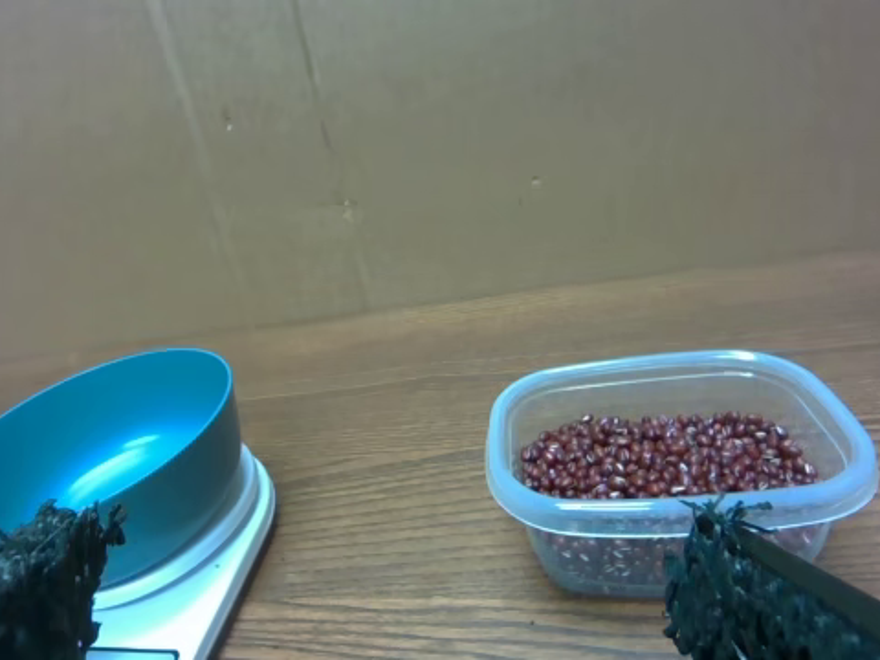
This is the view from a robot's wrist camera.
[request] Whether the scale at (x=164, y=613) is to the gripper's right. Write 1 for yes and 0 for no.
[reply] 0
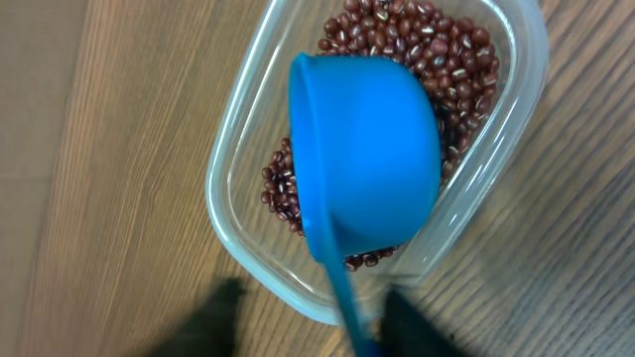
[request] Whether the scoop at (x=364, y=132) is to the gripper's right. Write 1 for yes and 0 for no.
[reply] 1
